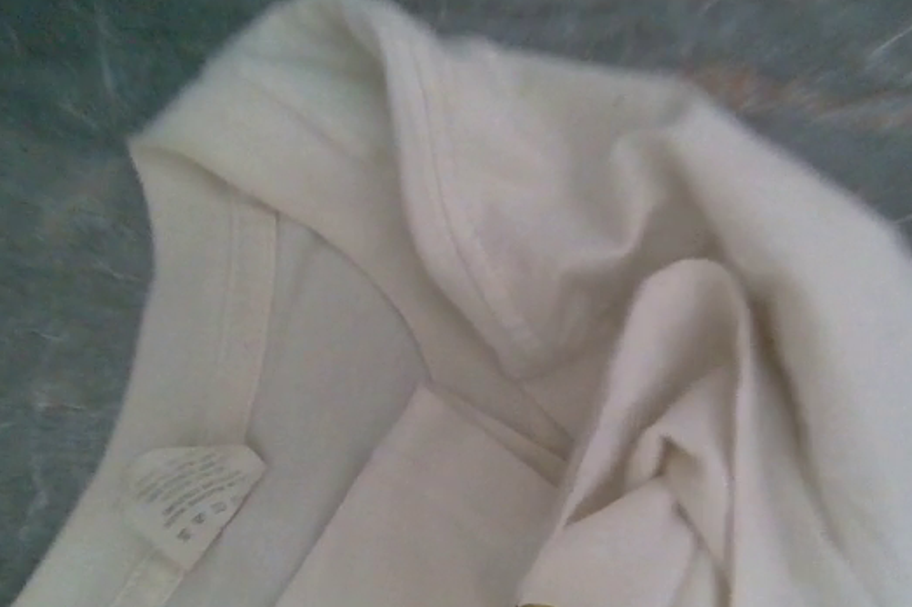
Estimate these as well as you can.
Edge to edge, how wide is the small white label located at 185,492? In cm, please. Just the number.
2.5
